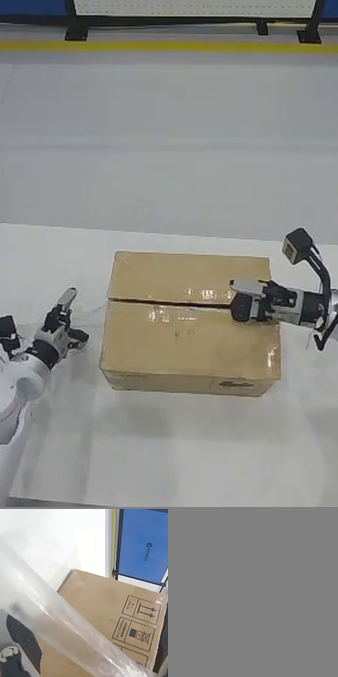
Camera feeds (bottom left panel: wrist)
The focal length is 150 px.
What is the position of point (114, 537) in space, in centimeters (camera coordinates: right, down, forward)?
(53.7, -97.5, 272.2)

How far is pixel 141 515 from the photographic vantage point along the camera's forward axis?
2.24 meters

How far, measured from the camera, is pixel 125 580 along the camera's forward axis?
357.0 cm

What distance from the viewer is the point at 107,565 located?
9.582ft

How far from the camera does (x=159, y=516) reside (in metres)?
2.13

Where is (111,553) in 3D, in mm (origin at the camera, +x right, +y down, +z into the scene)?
(529, -753, 2931)

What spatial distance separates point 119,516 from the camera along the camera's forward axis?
8.014 feet

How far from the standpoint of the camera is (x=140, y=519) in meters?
2.30

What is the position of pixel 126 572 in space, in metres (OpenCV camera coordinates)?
(0.944, -0.451, 3.302)

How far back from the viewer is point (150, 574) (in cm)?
304.4

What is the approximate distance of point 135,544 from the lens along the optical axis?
268.1 centimetres

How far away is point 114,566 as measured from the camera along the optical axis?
10.964ft

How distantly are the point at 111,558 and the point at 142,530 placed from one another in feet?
2.59
